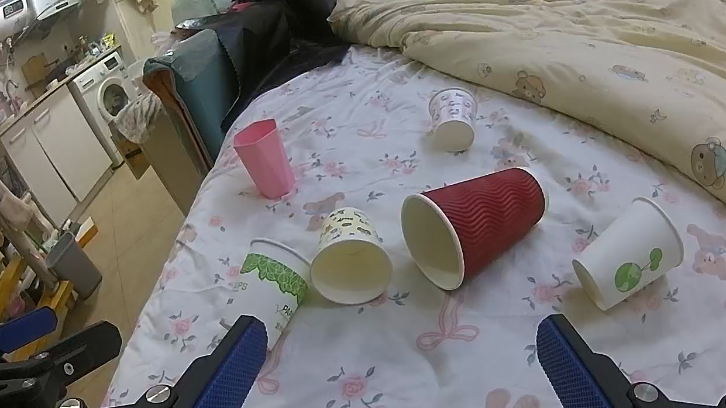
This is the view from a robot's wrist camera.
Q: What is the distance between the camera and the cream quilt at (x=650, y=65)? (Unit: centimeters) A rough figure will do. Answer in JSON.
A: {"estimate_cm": 41}
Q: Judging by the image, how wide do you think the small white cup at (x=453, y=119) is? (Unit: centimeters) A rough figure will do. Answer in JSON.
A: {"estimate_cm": 6}
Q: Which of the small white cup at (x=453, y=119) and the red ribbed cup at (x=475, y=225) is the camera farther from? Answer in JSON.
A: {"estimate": "small white cup"}
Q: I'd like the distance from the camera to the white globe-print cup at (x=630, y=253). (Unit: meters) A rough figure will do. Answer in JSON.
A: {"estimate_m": 0.24}
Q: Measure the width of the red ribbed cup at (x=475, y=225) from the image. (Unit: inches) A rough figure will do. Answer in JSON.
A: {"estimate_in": 3}
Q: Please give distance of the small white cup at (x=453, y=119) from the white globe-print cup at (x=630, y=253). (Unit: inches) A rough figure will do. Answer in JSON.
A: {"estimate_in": 11}
